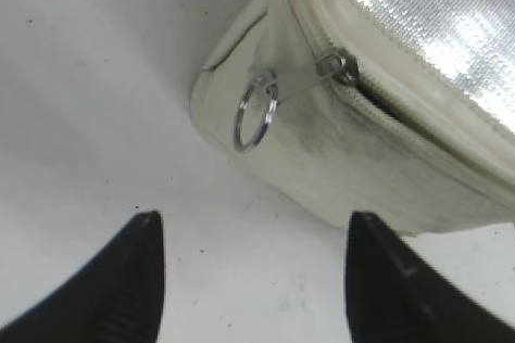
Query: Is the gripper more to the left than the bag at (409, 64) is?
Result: yes
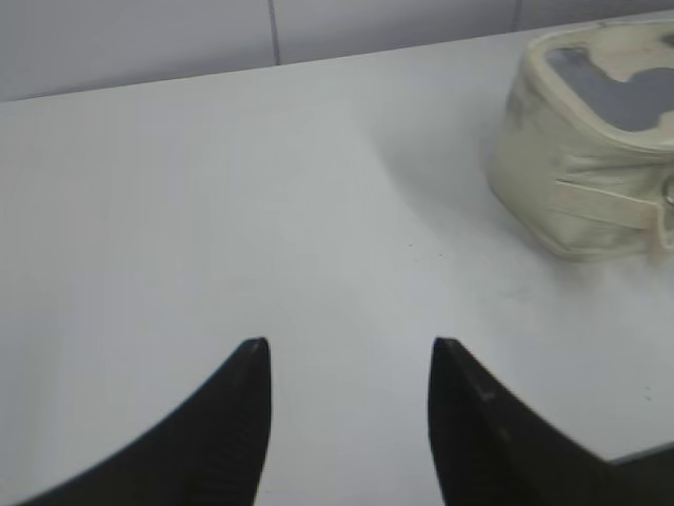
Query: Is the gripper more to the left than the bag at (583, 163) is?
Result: yes
